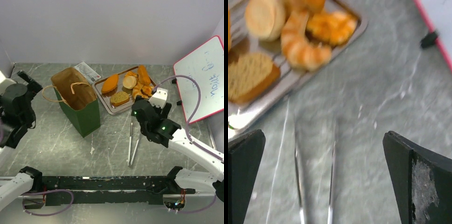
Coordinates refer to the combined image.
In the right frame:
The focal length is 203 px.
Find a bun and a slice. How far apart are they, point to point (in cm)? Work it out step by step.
Bun: pixel (263, 16), depth ≈ 35.4 cm
Slice: pixel (246, 74), depth ≈ 35.9 cm
Gap in the image plane ≈ 10.6 cm
Depth gap = 35.9 - 35.4 = 0.5 cm
Total distance = √(gap in the image plane² + depth gap²) = √(10.6² + 0.5²) = 10.6 cm
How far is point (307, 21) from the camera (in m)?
0.38
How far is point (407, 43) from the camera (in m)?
0.39
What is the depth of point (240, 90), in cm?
35.0
